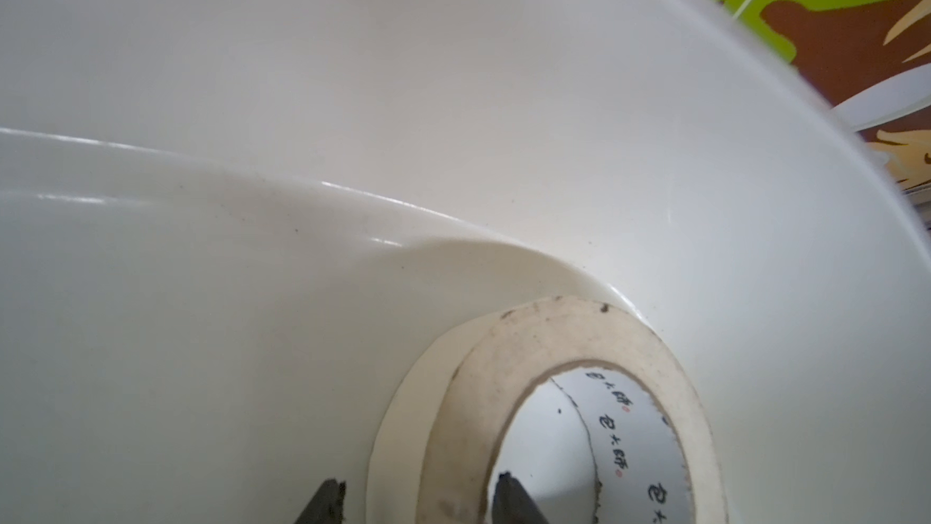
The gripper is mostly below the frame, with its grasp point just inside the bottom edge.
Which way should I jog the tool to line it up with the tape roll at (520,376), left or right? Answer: Right
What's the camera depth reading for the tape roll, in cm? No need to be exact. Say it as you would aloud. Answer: Ten centimetres
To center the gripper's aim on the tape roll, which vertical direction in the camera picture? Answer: Up
